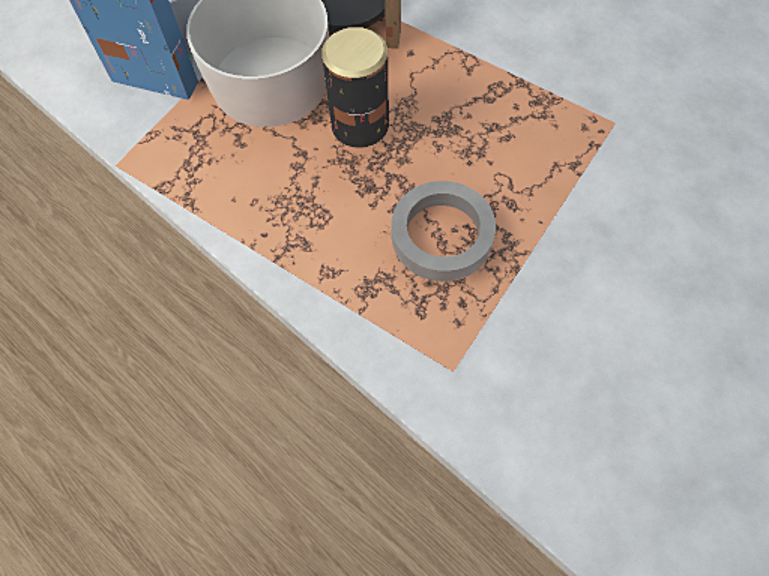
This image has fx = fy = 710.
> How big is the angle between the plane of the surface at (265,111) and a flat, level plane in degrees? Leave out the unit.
84
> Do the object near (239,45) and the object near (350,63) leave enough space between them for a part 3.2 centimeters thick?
no
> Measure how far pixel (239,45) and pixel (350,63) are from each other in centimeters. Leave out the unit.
23.5
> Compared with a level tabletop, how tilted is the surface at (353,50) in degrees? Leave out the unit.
0
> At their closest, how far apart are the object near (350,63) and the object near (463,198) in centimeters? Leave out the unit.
8.4
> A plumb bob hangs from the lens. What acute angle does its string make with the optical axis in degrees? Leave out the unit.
26
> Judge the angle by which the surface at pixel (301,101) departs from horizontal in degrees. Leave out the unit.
84
